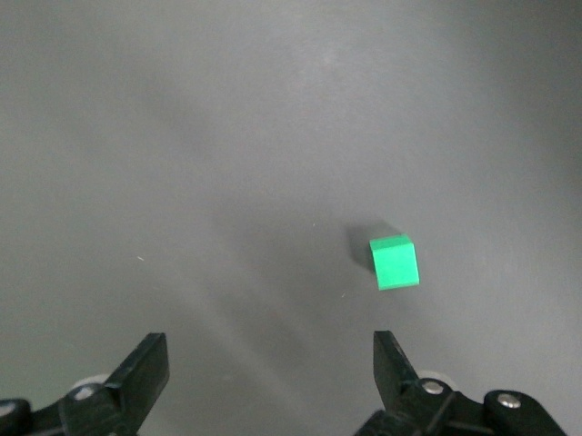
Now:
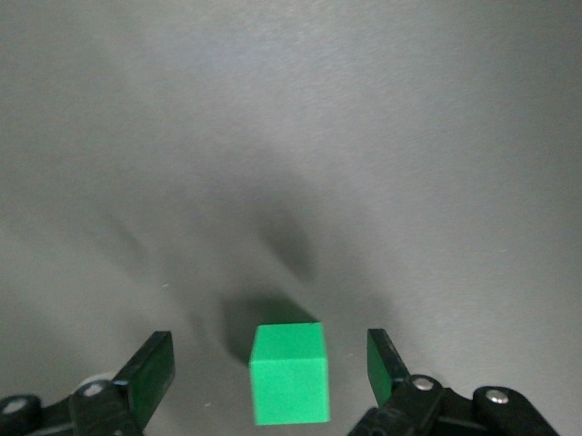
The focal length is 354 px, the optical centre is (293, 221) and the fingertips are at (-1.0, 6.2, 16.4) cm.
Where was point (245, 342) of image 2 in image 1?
[366, 253]
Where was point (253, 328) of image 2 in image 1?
[366, 242]
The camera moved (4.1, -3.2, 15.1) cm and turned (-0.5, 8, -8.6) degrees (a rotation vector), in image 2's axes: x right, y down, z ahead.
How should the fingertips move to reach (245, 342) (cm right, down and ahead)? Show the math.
Match in image 1: (366, 253)
Lens distortion: small
With the camera's turn undone = (366, 253) rotated by (0.5, -8, 8.6) degrees = (311, 256)
Shift in y = 256 − 342 = -86 px
Pixels from centre = 256 − 221 = 35 px
Depth = (focal length × move down − pixels from centre × move ahead) / shift = (354 × (-3.2) − 35 × 15.1) / (-86) = (-1132.8 − 528.5) / (-86) = -1661.3 / (-86) = 19.3 cm
Right of the camera = (x − centre x) × depth / focal length = (245 − 293) × 19.3 / 354 = -2.6 cm
Down from the camera = (y − centre y) × depth / focal length = (342 − 221) × 19.3 / 354 = 6.6 cm
Offset = (right, down, depth) − fingertips = (-2.6, 6.6, 19.3) − (-1.0, 6.2, 16.4) = (-1.6, 0.4, 2.9) cm
Between the fingers? no
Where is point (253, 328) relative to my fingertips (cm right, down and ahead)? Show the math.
Match in image 1: (366, 242)
Lens distortion: small
With the camera's turn undone = (366, 242) rotated by (0.5, -8, 8.6) degrees = (312, 245)
Shift in y = 245 − 328 = -83 px
Pixels from centre = 245 − 221 = 24 px
Depth = (focal length × move down − pixels from centre × move ahead) / shift = (354 × (-3.2) − 24 × 15.1) / (-83) = (-1132.8 − 362.4) / (-83) = -1495.2 / (-83) = 18.0 cm
Right of the camera = (x − centre x) × depth / focal length = (253 − 293) × 18.0 / 354 = -2.0 cm
Down from the camera = (y − centre y) × depth / focal length = (328 − 221) × 18.0 / 354 = 5.4 cm
Offset = (right, down, depth) − fingertips = (-2.0, 5.4, 18.0) − (-1.0, 6.2, 16.4) = (-1.0, -0.8, 1.6) cm
Between the fingers? no
